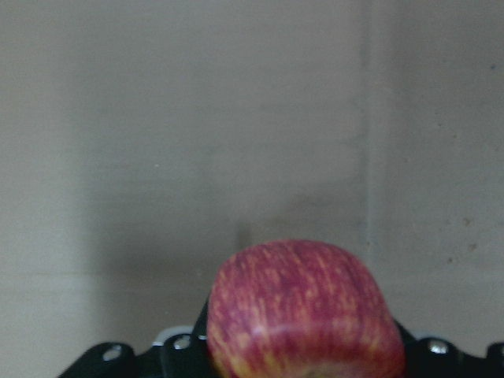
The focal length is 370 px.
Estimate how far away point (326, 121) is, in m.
0.177
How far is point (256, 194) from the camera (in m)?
0.181
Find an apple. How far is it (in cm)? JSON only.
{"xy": [298, 310], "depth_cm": 9.8}
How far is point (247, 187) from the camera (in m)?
0.181
